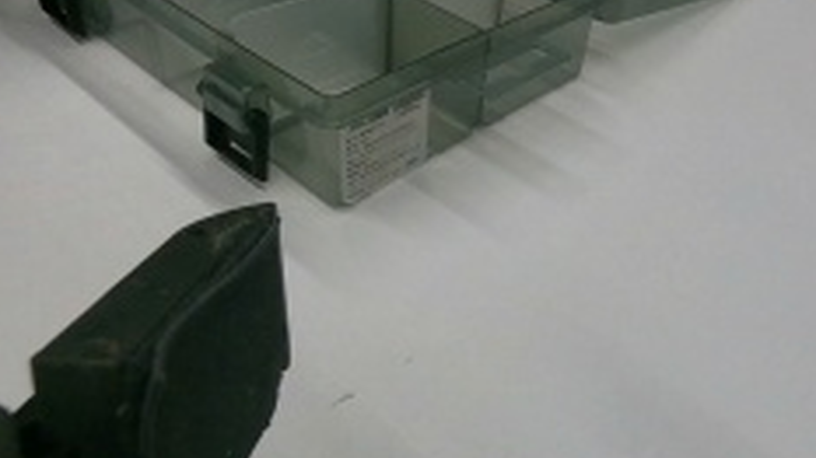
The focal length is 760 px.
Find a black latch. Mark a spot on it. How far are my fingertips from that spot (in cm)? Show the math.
Where the fingertips would meet: pixel (573, 242), depth ≈ 11.2 cm
Black latch: pixel (232, 103), depth ≈ 21.9 cm
Forward = object depth - fingertip depth = 21.9 - 11.2 = 10.7 cm
Right of the fingertips ≈ -9.0 cm
Down from the fingertips ≈ -3.4 cm
Distance = sqrt(forward^2 + right^2 + down^2) = sqrt(10.7^2 + (-9.0)^2 + (-3.4)^2) = 14.4 cm
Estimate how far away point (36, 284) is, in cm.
19.6
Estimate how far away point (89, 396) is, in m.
0.061
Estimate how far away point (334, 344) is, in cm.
19.1
